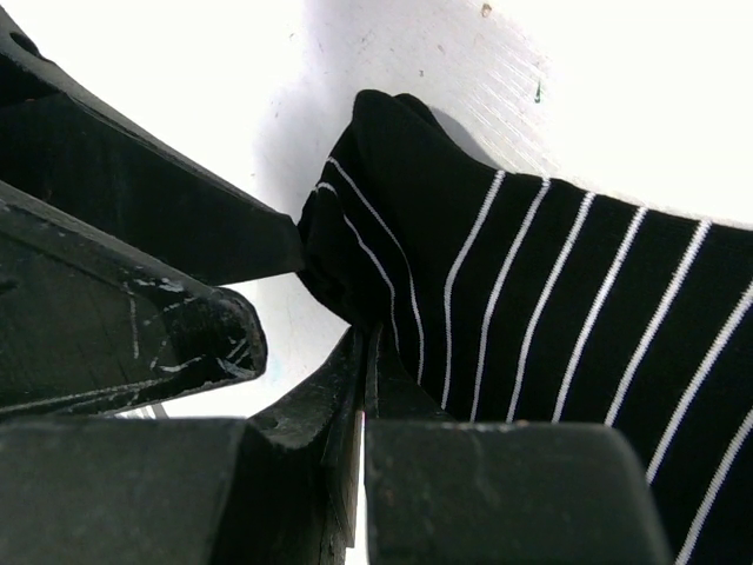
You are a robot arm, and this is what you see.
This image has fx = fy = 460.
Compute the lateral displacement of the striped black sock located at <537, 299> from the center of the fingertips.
right: 41 mm
